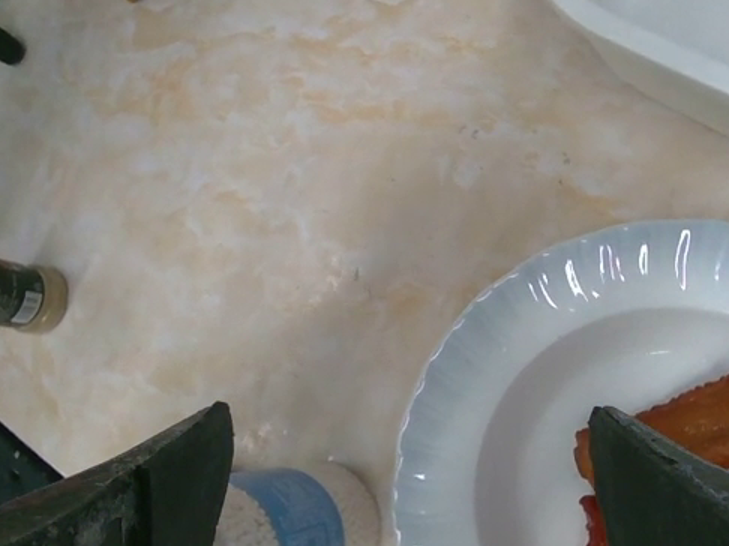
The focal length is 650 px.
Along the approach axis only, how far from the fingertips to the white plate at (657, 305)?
86 mm.

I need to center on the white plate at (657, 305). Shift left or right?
Right.

